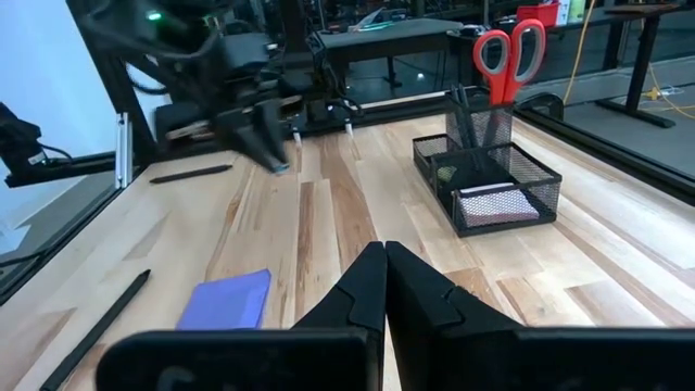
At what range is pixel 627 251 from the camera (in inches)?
12.39

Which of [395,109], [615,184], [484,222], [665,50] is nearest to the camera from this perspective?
[484,222]

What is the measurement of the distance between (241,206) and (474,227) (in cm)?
30.3

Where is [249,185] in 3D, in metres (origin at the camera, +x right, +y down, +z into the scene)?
(-0.158, -0.016, 0.538)

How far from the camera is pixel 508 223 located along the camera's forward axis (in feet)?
1.207

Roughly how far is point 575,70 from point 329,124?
3795mm

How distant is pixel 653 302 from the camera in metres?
0.266

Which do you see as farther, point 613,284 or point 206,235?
point 206,235

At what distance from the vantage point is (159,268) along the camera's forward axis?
15.02 inches

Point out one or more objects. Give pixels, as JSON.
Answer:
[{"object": "black mesh organizer", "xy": [490, 186]}]

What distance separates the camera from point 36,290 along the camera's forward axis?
37.3 centimetres

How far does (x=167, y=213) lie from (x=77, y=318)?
18.6 centimetres

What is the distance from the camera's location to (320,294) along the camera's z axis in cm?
31.7

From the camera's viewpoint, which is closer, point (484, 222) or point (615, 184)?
point (484, 222)

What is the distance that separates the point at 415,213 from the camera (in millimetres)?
413

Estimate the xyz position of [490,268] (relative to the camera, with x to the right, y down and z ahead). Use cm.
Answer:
(12.6, 6.7, 31.9)

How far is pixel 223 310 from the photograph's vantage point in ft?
1.025

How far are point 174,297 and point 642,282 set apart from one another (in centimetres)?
41.4
